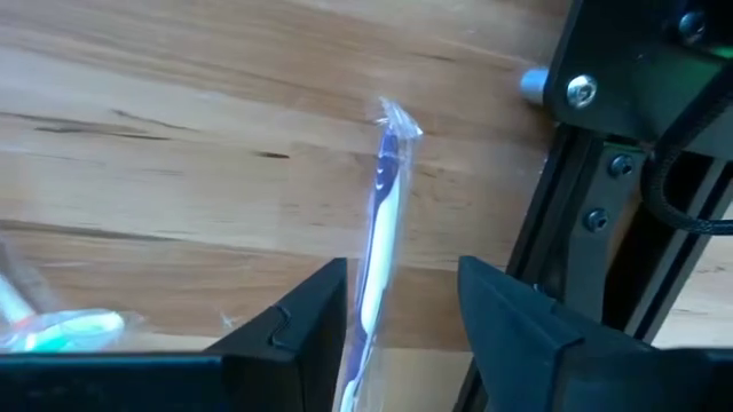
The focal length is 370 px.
Question: If this photo were flipped horizontally, which side of the wrapped white-and-blue plastic toothbrush at <378, 239> would the black frame rail at <596, 172> appear on, left or right?
Answer: Left

Question: Suppose the black frame rail at <596, 172> was the goal and the gripper had been traveling to the right as the camera sees it. Has it overshot or stopped short?
Answer: Stopped short

Question: If the robot collected items in top-down order as shown in the photo, which of the black frame rail at <596, 172> or the wrapped white-and-blue plastic toothbrush at <378, 239> would be collected earlier?
Answer: The black frame rail

